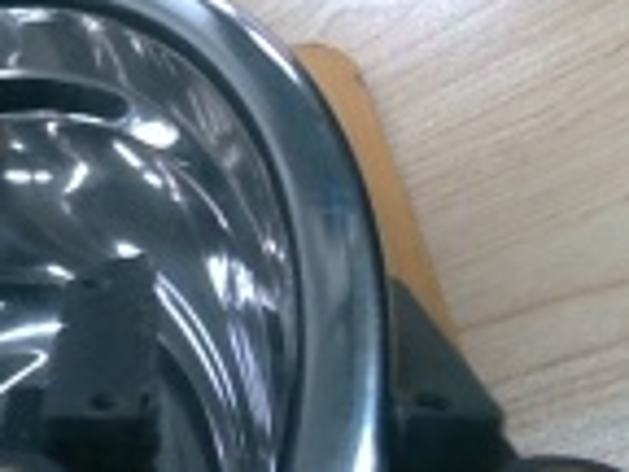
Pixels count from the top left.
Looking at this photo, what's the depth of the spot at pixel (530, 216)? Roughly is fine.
14 cm

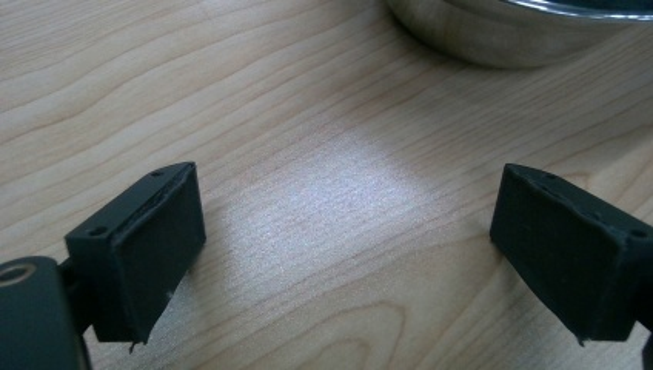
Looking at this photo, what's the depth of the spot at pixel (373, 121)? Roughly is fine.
12 cm

